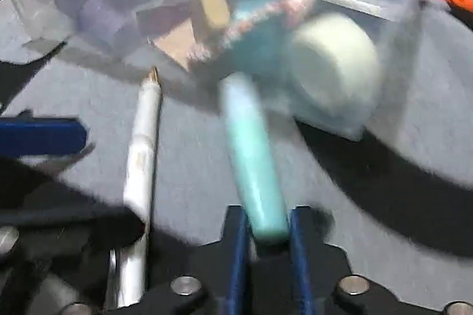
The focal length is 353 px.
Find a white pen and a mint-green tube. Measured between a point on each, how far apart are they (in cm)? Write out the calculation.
White pen: at (142, 147), depth ≈ 14.8 cm
Mint-green tube: at (252, 153), depth ≈ 13.0 cm
Difference in the image plane ≈ 4.9 cm
Depth difference = 14.8 - 13.0 = 1.8 cm
Distance = √(difference in the image plane² + depth difference²) = √(4.9² + 1.8²) = 5.2 cm
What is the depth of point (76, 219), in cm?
9.2
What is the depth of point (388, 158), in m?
0.150
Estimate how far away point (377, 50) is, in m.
0.113
